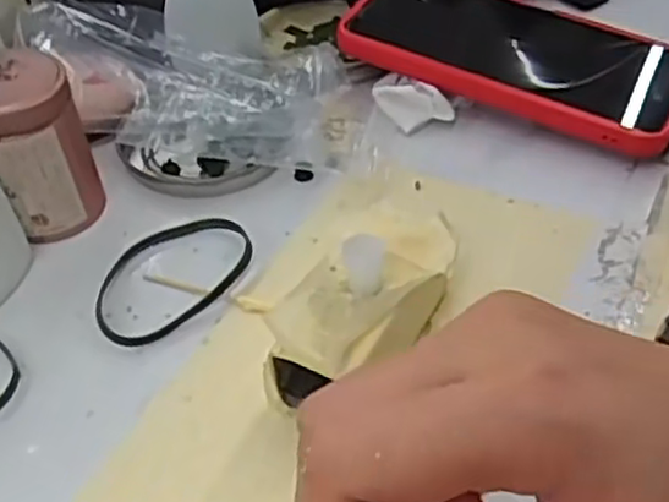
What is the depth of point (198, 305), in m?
0.33
